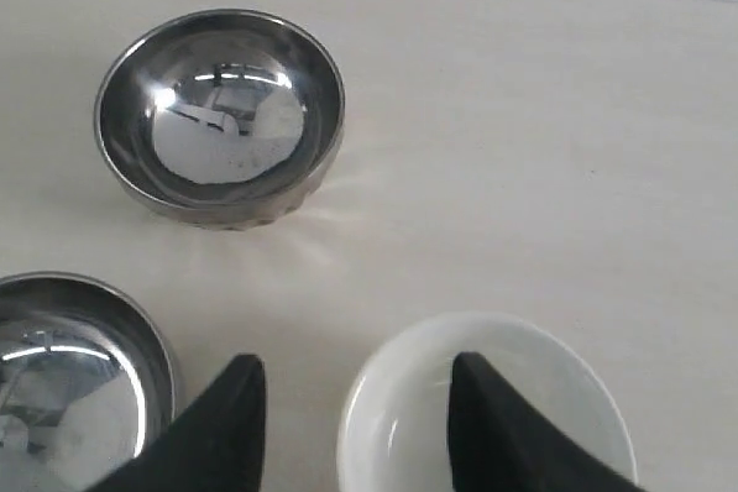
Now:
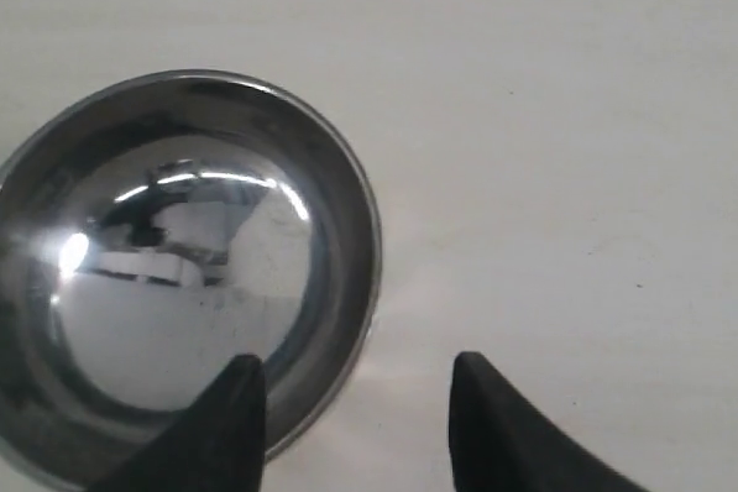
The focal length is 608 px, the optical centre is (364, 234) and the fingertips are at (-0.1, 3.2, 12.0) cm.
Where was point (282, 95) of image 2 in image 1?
[300, 32]
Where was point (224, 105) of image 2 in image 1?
[263, 34]
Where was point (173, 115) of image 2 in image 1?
[234, 36]
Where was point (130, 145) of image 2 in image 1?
[208, 47]
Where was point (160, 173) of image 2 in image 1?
[220, 69]
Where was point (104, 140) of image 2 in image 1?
[195, 40]
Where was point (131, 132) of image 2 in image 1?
[210, 40]
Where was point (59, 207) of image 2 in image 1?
[163, 72]
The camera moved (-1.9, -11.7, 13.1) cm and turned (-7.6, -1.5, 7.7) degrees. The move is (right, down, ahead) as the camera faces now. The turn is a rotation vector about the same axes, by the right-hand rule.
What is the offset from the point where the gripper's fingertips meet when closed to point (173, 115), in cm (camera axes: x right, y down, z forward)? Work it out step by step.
In image 1: (234, 36)
Lens distortion: small
Without the rotation = (234, 36) rotated by (7.6, 1.5, -7.7) degrees = (212, -36)
Shift in y = -36 − 115 = -151 px
Pixels from centre = -36 − 234 = -270 px
Depth = (focal length × move down − pixels from centre × move ahead) ÷ shift = (608 × (-11.7) − (-270) × 13.1) ÷ (-151) = (-7113.6 − (-3537)) ÷ (-151) = -3576.6 ÷ (-151) = 23.7 cm
Right of the camera = (x − centre x) × depth ÷ focal length = (173 − 364) × 23.7 ÷ 608 = -7.4 cm
Down from the camera = (y − centre y) × depth ÷ focal length = (115 − 234) × 23.7 ÷ 608 = -4.6 cm
From the fingertips = (right, down, depth) − fingertips = (-7.4, -4.6, 23.7) − (-0.1, 3.2, 12.0) = (-7.3, -7.8, 11.7) cm
Is that point where the fingertips would close? no
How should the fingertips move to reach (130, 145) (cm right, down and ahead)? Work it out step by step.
In image 1: (208, 47)
Lens distortion: small
Without the rotation = (208, 47) rotated by (7.6, 1.5, -7.7) degrees = (187, -21)
Shift in y = -21 − 145 = -166 px
Pixels from centre = -21 − 234 = -255 px
Depth = (focal length × move down − pixels from centre × move ahead) ÷ shift = (608 × (-11.7) − (-255) × 13.1) ÷ (-166) = (-7113.6 − (-3340.5)) ÷ (-166) = -3773.1 ÷ (-166) = 22.7 cm
Right of the camera = (x − centre x) × depth ÷ focal length = (130 − 364) × 22.7 ÷ 608 = -8.7 cm
Down from the camera = (y − centre y) × depth ÷ focal length = (145 − 234) × 22.7 ÷ 608 = -3.3 cm
From the fingertips = (right, down, depth) − fingertips = (-8.7, -3.3, 22.7) − (-0.1, 3.2, 12.0) = (-8.6, -6.5, 10.7) cm
Is that point where the fingertips would close? no
